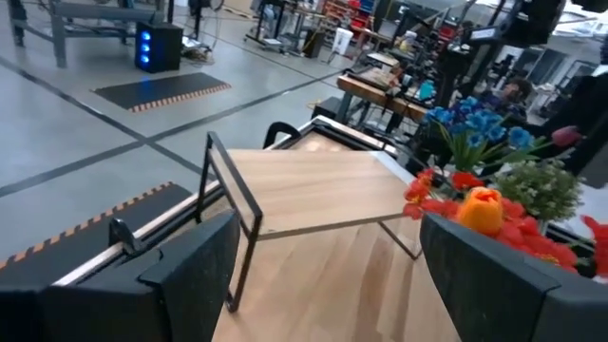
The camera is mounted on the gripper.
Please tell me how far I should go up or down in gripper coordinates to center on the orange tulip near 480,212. down 59mm
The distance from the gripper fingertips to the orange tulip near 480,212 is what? 191mm
